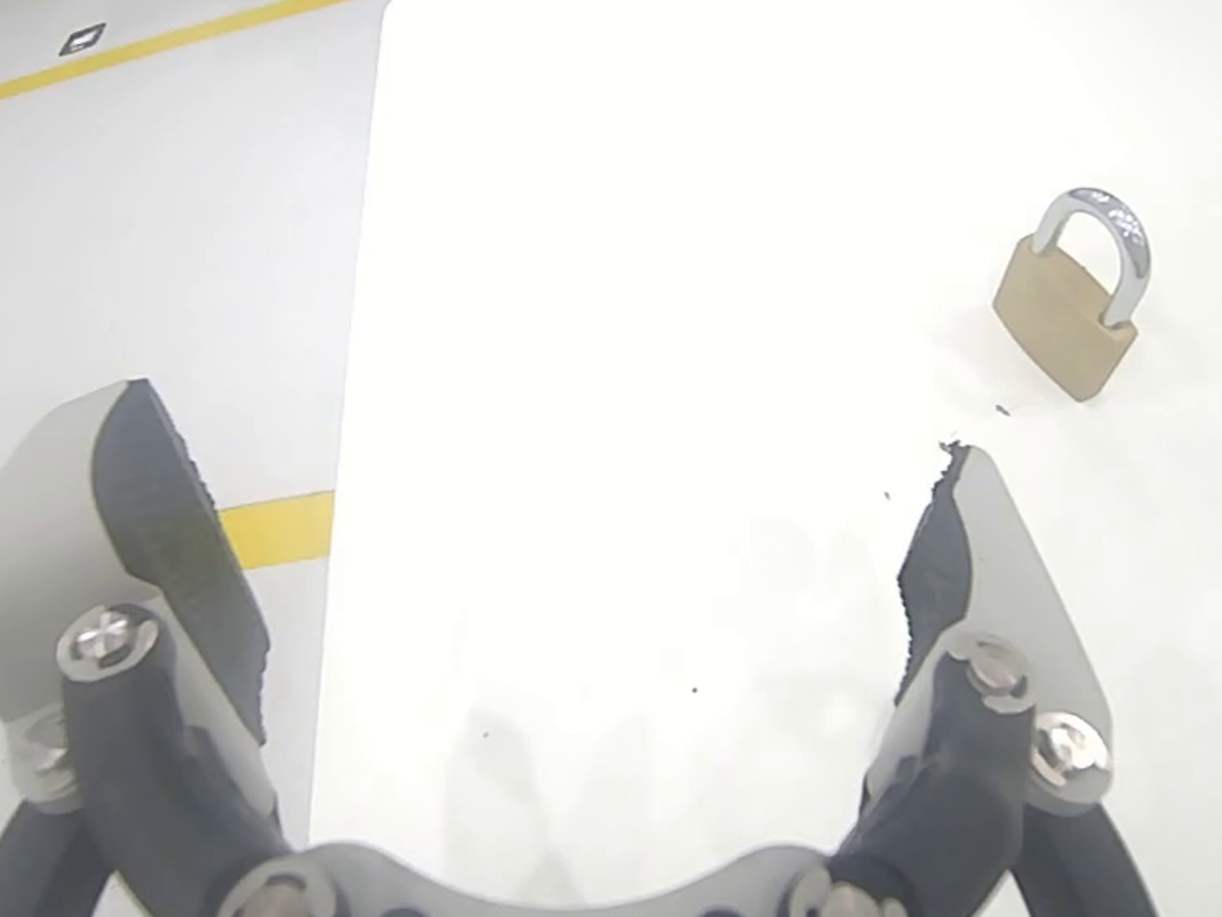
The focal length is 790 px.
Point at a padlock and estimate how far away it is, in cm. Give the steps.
Position in the image: (1052, 306)
Opposite edges: (1025, 238), (1136, 332)
Size in pixels = sqrt((1136 - 1025)^2 + (332 - 238)^2) = 145 px
Physical size ≈ 4.2 cm
Distance = focal length * physical size / size in pixels = 790 * 4.2 / 145 = 22.9 cm
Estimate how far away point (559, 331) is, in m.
0.31
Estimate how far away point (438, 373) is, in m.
0.31
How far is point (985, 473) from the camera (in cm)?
11.2
